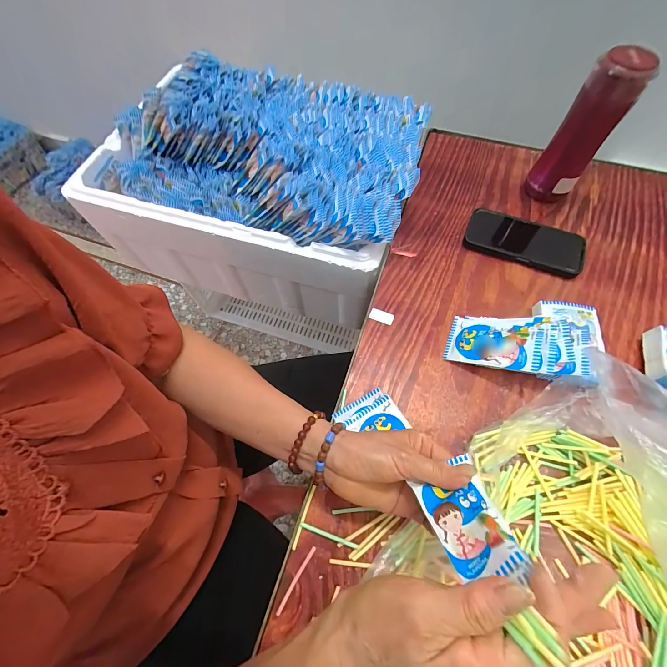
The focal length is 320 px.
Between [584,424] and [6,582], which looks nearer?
[6,582]

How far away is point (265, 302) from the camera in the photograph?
676 mm

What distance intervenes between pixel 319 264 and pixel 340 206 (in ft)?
0.294

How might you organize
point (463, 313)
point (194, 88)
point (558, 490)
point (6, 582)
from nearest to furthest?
point (6, 582), point (558, 490), point (463, 313), point (194, 88)

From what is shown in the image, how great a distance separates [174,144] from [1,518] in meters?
0.637

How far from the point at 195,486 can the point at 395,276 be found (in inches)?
14.62

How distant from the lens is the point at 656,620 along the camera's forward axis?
10.80 inches

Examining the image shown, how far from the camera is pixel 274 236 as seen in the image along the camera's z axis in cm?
49.8

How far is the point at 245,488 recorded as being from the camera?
0.520m

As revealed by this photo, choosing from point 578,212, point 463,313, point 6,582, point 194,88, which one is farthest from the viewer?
point 194,88

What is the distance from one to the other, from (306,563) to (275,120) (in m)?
0.661

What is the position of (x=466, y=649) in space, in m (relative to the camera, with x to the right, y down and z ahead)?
(0.071, 0.169, 0.168)

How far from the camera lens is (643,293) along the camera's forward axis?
0.448 meters

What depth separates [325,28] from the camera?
0.396m

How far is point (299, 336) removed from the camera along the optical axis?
3.681 feet

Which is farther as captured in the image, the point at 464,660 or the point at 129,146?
the point at 129,146

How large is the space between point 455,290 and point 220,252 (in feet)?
1.294

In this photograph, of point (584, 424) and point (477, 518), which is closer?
point (477, 518)

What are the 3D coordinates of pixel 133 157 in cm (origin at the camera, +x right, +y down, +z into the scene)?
(-39.2, -34.4, 61.7)

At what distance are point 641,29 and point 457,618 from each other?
771 millimetres

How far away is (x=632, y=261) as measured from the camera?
18.61 inches

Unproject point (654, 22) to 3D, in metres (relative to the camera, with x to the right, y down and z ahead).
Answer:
(0.459, -0.444, 0.451)

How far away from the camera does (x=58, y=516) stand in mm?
191
